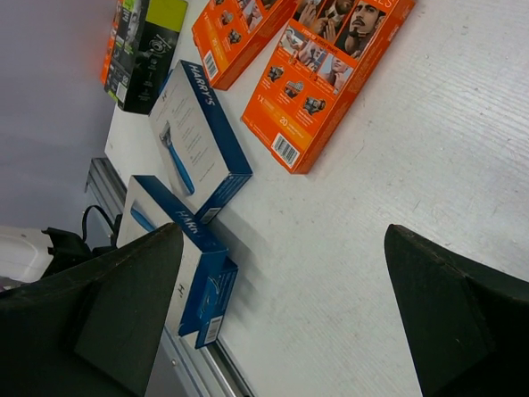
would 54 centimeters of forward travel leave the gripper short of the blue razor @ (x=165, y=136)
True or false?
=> False.
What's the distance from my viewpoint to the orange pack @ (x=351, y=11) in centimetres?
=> About 28 centimeters.
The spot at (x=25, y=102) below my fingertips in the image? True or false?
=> False.
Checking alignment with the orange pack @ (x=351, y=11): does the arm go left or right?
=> Right.
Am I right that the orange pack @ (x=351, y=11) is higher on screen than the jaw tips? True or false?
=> True.
